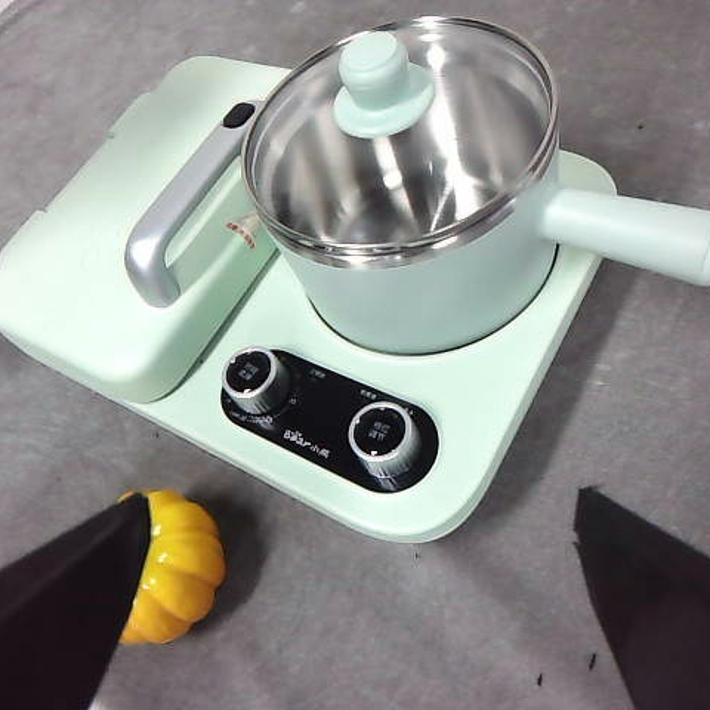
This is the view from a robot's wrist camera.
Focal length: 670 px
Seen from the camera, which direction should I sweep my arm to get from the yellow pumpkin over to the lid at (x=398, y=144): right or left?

right

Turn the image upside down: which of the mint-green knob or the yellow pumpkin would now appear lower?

the mint-green knob

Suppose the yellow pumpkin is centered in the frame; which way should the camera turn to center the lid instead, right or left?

right

